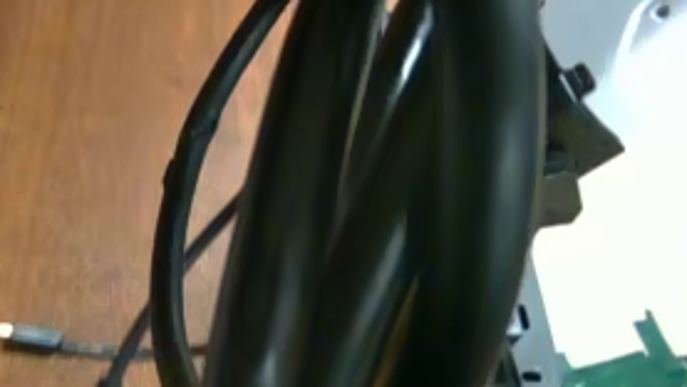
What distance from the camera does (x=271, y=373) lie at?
69 millimetres

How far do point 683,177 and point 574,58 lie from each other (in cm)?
154.4

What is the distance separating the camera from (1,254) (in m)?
0.443

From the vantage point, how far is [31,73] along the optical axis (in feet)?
1.721

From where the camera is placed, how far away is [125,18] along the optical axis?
1.872ft

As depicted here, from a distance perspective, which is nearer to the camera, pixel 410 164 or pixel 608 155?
pixel 410 164

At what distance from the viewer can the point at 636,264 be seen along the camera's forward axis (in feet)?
5.309

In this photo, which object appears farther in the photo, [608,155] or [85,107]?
[85,107]

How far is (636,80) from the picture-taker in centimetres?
35.7

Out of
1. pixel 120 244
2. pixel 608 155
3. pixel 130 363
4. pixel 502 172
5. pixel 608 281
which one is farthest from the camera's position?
pixel 608 281

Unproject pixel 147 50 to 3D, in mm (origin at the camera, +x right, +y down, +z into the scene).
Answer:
(-137, -99, 555)

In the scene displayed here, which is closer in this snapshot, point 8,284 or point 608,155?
point 608,155

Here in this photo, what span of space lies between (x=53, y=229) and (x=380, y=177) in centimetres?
42.4

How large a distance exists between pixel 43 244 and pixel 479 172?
0.428 metres

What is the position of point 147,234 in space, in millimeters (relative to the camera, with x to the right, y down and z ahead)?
(-117, 24, 470)

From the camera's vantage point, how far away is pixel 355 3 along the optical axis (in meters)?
0.076

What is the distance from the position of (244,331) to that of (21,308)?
1.307ft

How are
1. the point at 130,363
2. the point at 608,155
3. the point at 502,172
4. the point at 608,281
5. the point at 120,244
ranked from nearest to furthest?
the point at 502,172, the point at 608,155, the point at 130,363, the point at 120,244, the point at 608,281

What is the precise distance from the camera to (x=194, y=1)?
0.594 metres

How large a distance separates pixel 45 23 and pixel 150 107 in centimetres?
10.7

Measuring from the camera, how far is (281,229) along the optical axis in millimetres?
71

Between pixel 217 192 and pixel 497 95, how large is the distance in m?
0.439

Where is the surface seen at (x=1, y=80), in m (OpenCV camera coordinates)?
(-0.227, -0.075, 0.516)
